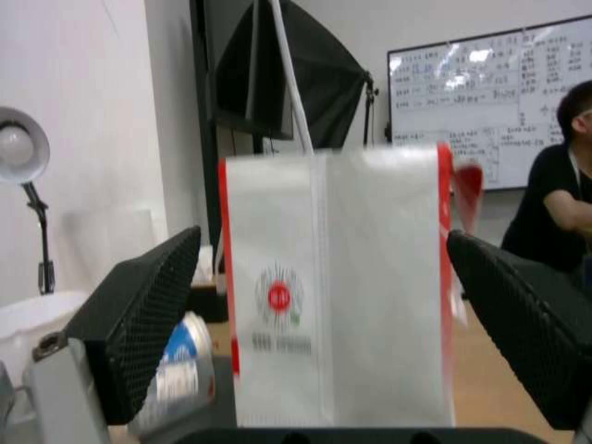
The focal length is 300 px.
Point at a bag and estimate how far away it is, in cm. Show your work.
Location: (333, 277)
Edge pixels: (227, 288), (446, 286)
Size in pixels = √((446 - 227)² + (288 - 286)²) = 219 px
True size ≈ 17.8 cm
Depth = focal length × true size / size in pixels = 300 × 17.8 / 219 = 24.4 cm
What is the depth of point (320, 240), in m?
0.238
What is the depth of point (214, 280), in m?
0.758
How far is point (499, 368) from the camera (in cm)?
47.3
